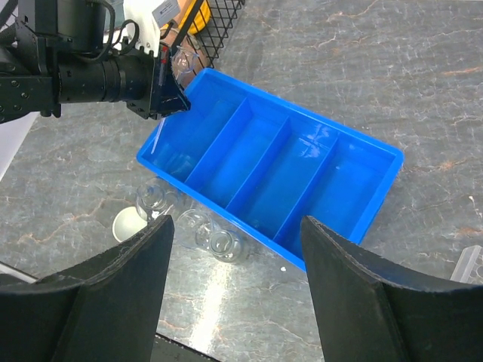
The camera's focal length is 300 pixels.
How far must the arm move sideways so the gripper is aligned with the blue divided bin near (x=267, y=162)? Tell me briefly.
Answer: That's 4.8 centimetres to the right.
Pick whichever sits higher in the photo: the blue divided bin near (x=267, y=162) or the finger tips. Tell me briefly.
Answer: In the photo, the blue divided bin near (x=267, y=162) appears higher than the finger tips.
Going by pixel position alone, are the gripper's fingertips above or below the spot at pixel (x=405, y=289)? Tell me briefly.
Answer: In the shot, the gripper's fingertips are above the spot at pixel (x=405, y=289).
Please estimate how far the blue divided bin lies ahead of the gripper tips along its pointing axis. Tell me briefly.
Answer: 25.2 centimetres forward.
